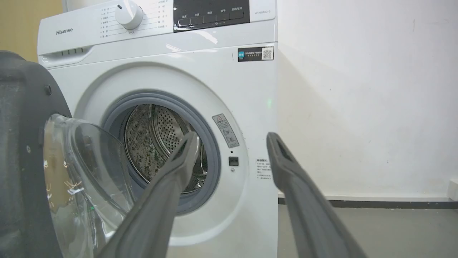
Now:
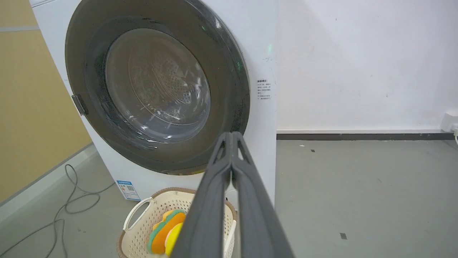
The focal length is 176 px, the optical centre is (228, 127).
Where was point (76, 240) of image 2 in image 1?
out of view
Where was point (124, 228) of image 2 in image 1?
out of view
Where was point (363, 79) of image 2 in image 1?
[362, 145]
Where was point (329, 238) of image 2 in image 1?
out of view
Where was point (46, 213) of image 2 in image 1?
out of view
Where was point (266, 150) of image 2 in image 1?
[265, 233]
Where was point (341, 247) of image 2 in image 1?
out of view
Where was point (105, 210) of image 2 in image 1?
out of view
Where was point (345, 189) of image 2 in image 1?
out of view
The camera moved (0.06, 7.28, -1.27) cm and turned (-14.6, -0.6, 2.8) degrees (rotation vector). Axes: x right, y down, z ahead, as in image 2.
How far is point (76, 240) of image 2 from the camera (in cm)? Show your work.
Same point in image 1: out of view, so can't triangulate
Depth ≈ 62.5 cm
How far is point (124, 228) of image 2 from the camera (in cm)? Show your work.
Same point in image 1: out of view, so can't triangulate
Depth ≈ 47.4 cm
